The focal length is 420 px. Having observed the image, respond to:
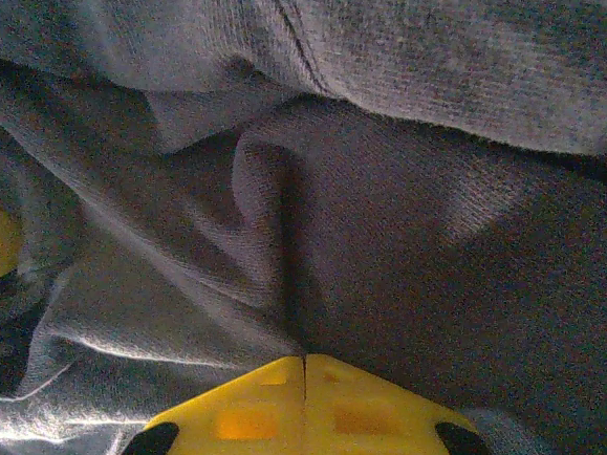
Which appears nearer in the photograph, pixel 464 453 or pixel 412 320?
pixel 464 453

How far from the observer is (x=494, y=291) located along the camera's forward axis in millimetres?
79

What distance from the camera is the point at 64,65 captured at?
0.10m

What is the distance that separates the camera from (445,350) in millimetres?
85

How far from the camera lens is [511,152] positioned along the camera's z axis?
7.2 centimetres

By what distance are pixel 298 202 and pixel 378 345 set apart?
0.04 metres

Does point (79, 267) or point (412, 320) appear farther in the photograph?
point (79, 267)

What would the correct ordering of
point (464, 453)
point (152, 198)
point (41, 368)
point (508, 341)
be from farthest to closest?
point (41, 368) → point (152, 198) → point (508, 341) → point (464, 453)

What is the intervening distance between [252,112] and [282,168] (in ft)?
0.05

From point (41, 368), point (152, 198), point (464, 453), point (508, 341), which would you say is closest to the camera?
point (464, 453)

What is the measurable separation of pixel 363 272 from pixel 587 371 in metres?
0.04

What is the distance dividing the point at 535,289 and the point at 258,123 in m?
0.07

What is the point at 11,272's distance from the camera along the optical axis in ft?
0.40

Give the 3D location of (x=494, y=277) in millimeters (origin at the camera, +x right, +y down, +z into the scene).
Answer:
(36, 9, 78)

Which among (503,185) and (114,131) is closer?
(503,185)

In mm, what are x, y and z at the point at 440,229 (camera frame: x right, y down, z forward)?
(27, 0, 81)

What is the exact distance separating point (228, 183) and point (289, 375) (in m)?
0.05

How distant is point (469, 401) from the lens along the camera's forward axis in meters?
0.09

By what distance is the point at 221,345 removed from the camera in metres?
0.10

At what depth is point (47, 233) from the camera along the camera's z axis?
0.384ft

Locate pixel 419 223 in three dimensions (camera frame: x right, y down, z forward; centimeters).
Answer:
(2.3, -0.1, 8.4)

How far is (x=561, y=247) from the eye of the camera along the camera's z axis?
7.2 cm

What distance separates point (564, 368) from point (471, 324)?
18mm
